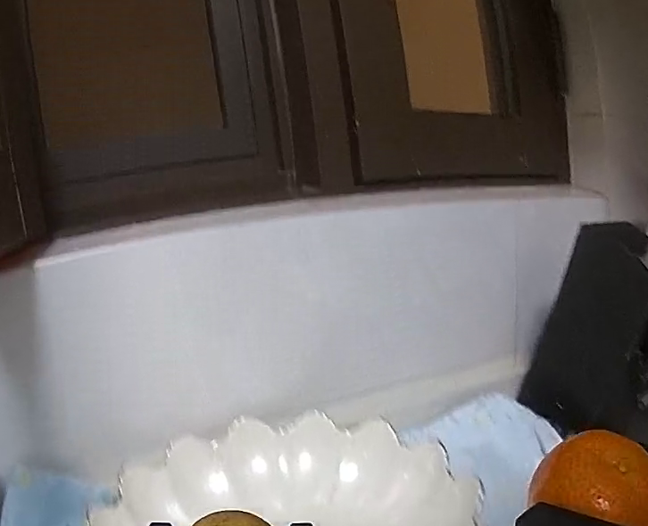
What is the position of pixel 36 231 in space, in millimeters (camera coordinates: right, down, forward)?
(-228, -35, 402)

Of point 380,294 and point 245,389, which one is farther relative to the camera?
point 380,294

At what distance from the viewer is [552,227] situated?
25.58 inches

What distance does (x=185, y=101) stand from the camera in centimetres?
59.1

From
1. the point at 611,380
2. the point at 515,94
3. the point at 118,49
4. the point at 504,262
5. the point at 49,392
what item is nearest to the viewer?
the point at 49,392

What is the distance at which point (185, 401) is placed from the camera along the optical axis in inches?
18.56

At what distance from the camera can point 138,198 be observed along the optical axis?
563 mm

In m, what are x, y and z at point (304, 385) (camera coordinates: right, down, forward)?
(-0.018, 0.119, 0.525)

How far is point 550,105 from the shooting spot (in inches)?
28.13

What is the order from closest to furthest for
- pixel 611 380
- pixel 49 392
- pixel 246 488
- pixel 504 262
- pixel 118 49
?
pixel 49 392
pixel 246 488
pixel 611 380
pixel 118 49
pixel 504 262

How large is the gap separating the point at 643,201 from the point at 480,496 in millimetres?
546

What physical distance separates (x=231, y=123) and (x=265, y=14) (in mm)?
138

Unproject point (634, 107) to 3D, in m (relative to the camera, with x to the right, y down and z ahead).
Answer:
(0.436, -0.242, 0.664)

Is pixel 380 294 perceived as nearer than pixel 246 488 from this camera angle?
No

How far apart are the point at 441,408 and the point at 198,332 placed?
28.5cm

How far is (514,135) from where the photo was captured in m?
0.692

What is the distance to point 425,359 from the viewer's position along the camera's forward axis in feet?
1.929

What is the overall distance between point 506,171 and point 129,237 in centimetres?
48.2

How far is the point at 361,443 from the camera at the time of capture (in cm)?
46.3

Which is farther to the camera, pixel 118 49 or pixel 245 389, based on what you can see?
pixel 118 49

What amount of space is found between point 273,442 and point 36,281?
0.833 feet

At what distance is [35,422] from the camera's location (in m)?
0.409

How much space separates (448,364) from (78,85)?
511 millimetres
